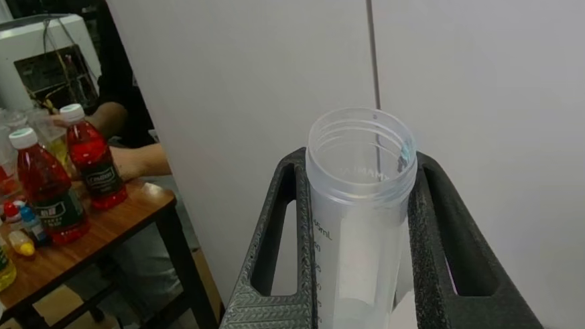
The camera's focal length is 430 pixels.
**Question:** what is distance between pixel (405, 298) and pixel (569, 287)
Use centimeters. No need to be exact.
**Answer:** about 16 cm

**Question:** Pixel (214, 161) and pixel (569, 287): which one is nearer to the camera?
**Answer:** pixel (569, 287)

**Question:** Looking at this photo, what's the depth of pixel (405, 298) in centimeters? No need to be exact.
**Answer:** about 47 cm

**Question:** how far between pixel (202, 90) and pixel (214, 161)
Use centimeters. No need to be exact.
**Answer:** about 12 cm

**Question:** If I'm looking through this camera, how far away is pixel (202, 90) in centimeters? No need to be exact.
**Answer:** about 59 cm

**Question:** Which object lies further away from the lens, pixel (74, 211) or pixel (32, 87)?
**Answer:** pixel (32, 87)

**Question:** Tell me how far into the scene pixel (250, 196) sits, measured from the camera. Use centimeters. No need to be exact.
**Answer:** about 66 cm

